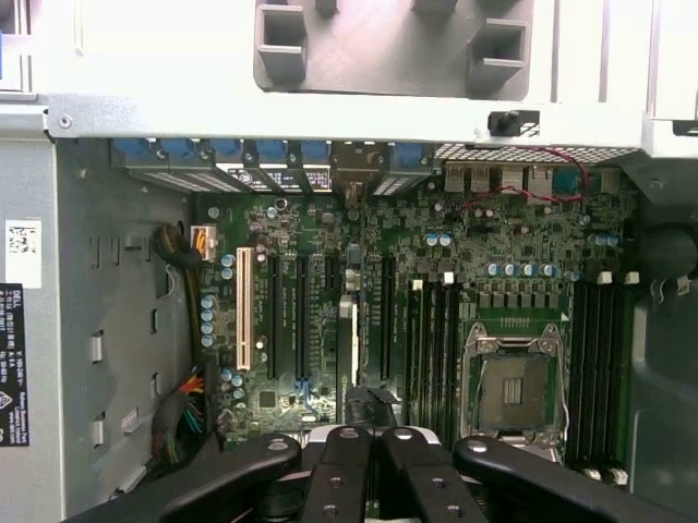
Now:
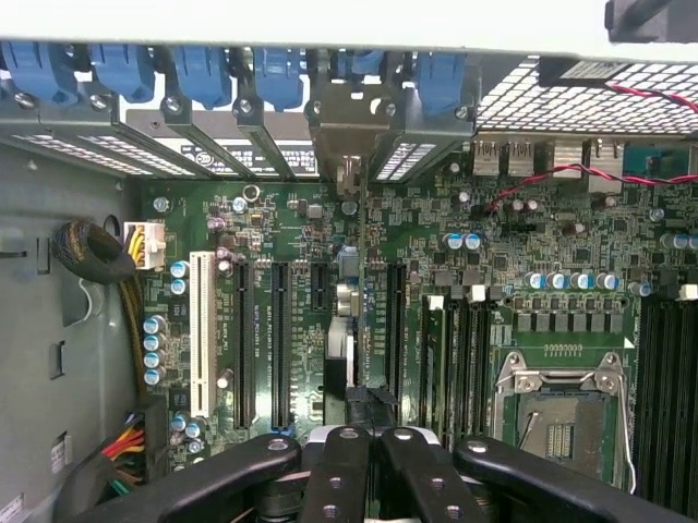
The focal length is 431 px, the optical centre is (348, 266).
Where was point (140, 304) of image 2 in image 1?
[198, 286]
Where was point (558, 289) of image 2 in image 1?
[511, 275]
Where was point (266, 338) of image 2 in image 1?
[291, 312]
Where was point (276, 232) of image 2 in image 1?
[299, 233]
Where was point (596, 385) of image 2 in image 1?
[539, 348]
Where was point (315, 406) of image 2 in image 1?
[328, 364]
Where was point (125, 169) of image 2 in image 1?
[194, 188]
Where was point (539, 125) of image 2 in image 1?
[488, 158]
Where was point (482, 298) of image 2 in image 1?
[451, 281]
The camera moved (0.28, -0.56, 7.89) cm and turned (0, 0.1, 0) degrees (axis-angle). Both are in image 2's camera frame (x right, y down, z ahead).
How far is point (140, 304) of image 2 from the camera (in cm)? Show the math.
Same point in image 1: (198, 286)
Lens distortion: small
With the camera's turn undone = (198, 286) rotated by (0, -0.1, 0) degrees = (197, 286)
Parallax in x = 197 − 140 = 57 px
Pixels from centre = 197 − 348 = -151 px
Depth = (focal length × move right − pixels from centre × move ahead) ÷ parallax = (431 × 0.28 − (-151) × 7.89) ÷ 57 = (120.68 − (-1191.39)) ÷ 57 = 1312.07 ÷ 57 = 23.0 cm
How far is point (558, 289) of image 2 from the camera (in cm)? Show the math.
Same point in image 1: (511, 275)
Lens distortion: small
With the camera's turn undone = (511, 275) rotated by (0, -0.1, 0) degrees = (510, 275)
Parallax in x = 510 − 558 = -48 px
Pixels from centre = 510 − 348 = 162 px
Depth = (focal length × move right − pixels from centre × move ahead) ÷ parallax = (431 × 0.28 − 162 × 7.89) ÷ (-48) = (120.68 − 1278.18) ÷ (-48) = -1157.5 ÷ (-48) = 24.1 cm
